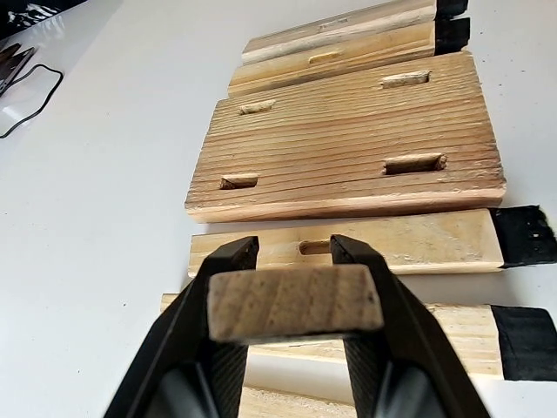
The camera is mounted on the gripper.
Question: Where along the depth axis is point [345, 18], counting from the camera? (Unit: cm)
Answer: about 25.6 centimeters

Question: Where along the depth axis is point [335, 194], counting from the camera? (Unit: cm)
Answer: about 16.2 centimeters

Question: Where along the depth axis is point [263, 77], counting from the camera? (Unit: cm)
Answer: about 25.2 centimeters

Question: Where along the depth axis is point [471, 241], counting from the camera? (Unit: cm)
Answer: about 13.7 centimeters

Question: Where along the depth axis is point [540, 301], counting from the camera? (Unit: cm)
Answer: about 13.5 centimeters

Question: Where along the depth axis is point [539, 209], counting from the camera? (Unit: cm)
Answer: about 13.7 centimeters

